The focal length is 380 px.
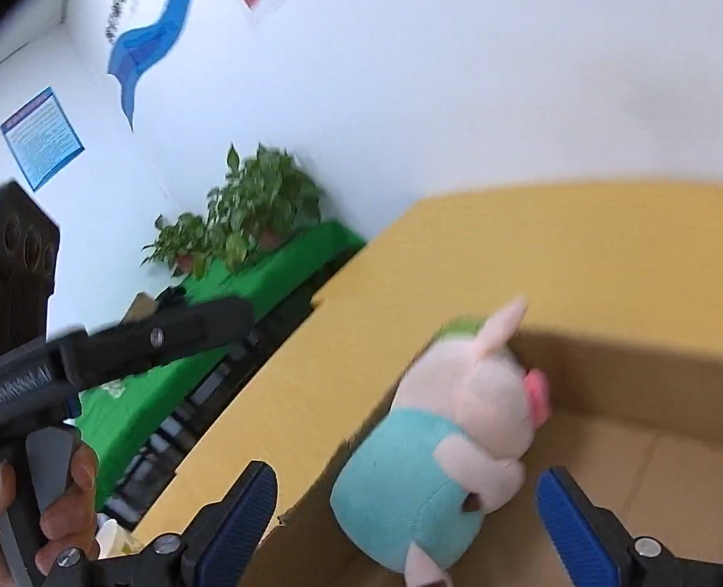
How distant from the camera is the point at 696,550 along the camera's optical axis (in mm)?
112

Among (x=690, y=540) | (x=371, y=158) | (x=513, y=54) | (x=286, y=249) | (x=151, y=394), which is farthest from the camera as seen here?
(x=286, y=249)

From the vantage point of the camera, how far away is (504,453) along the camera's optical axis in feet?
0.669

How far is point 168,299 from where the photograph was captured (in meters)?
1.361

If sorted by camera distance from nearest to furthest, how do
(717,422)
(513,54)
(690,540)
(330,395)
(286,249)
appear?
(690,540), (717,422), (330,395), (513,54), (286,249)

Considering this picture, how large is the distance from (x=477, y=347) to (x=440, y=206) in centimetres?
60.5

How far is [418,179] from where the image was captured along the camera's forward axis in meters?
0.918

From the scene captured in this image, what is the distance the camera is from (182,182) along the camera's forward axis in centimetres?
181.1

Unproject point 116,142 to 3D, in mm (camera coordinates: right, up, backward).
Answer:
(-1460, 956, -1788)

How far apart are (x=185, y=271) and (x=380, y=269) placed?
1.685 meters

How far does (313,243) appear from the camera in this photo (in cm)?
116.8

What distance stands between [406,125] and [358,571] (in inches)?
33.87

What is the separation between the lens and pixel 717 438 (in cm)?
15.4

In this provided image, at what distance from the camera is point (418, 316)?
1.561 feet

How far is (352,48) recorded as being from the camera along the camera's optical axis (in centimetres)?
76.3

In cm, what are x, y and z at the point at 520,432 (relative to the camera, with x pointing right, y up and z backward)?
(9.8, -8.4, -20.8)

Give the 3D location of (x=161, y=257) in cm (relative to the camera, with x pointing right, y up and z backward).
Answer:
(-111.8, 24.0, -192.4)

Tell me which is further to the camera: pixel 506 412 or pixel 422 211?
pixel 422 211

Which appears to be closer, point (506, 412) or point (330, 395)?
point (506, 412)

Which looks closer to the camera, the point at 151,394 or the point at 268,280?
the point at 151,394

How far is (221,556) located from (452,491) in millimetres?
147

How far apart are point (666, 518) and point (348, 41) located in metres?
0.979

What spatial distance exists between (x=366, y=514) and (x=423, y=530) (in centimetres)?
3.4
